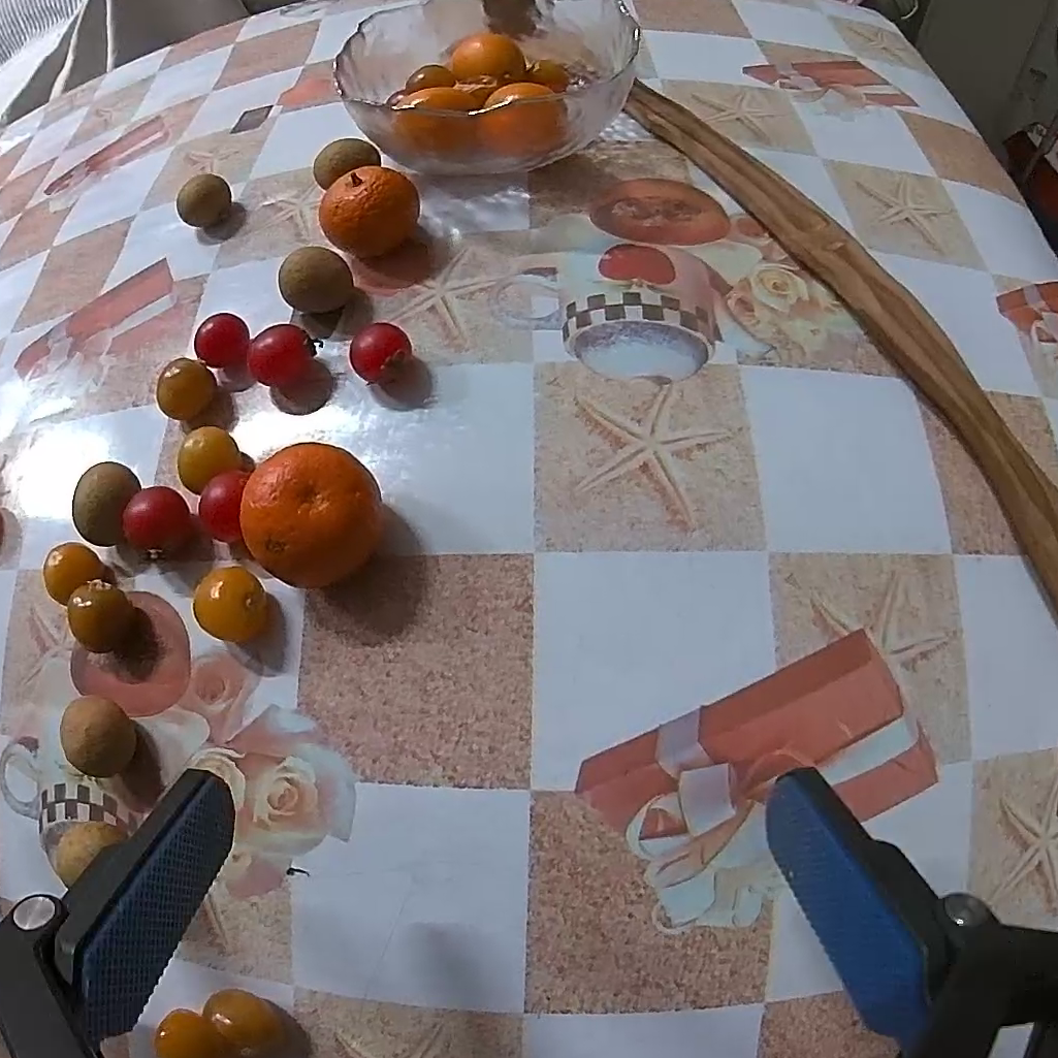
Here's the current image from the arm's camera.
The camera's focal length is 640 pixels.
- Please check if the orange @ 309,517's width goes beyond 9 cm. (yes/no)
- no
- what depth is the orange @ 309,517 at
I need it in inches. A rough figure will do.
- Looks like 6 in.
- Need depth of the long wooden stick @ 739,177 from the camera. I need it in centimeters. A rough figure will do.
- 20 cm, roughly.
